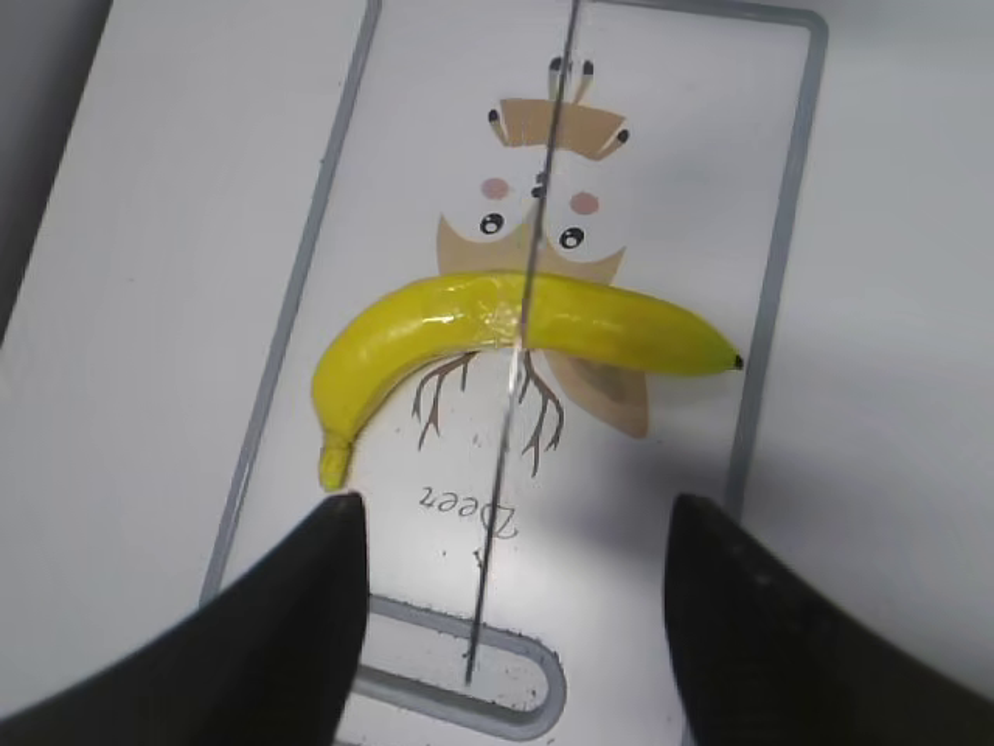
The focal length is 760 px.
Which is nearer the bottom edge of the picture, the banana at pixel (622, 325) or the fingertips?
the fingertips
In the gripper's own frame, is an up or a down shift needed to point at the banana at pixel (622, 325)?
down
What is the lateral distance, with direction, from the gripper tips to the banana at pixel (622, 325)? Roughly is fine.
right 45 mm
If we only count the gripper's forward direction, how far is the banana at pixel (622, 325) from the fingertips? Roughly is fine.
183 mm
